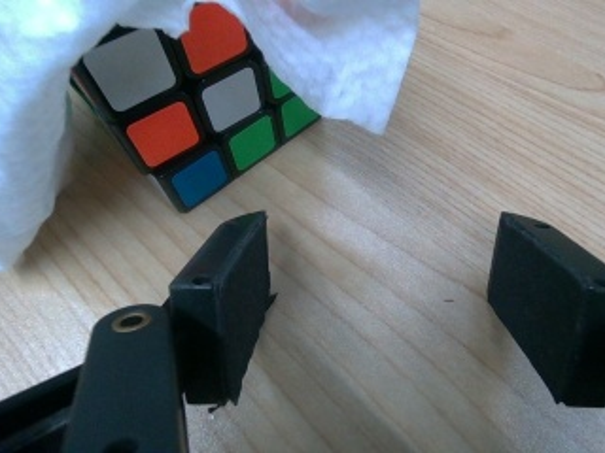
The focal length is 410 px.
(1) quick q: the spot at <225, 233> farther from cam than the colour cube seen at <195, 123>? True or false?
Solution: False.
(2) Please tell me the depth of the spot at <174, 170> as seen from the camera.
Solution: 111 mm.
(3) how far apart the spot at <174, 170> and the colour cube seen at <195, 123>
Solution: 14 mm.
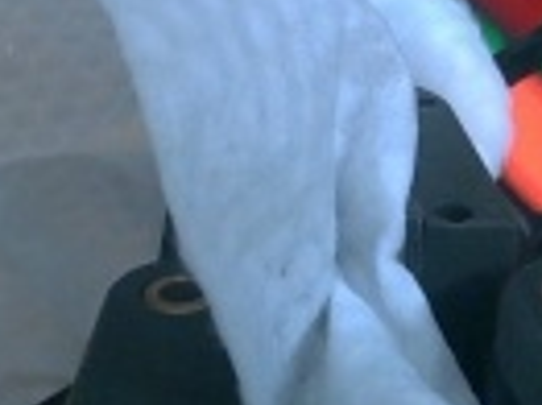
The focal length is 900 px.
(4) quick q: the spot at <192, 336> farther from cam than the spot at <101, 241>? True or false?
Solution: False.
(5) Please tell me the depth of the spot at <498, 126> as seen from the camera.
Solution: 94 mm.
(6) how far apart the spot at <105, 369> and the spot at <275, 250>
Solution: 16 mm.
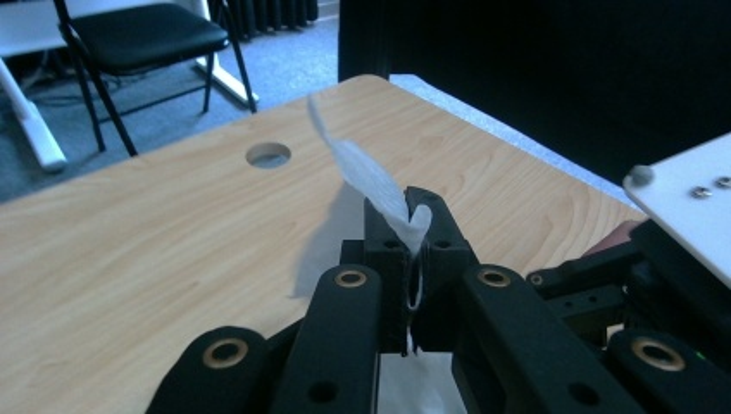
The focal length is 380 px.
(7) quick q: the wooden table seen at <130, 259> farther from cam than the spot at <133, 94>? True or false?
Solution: False.
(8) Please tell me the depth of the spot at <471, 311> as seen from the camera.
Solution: 68 mm.
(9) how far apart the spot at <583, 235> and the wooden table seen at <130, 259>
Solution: 413 mm.
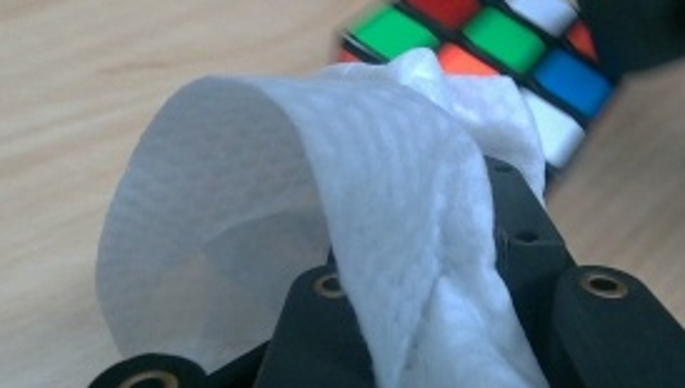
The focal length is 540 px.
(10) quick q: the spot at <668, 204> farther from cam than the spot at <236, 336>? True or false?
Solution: True.
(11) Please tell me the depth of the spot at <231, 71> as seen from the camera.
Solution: 183 mm.
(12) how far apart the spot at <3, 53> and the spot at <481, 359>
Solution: 179 mm.
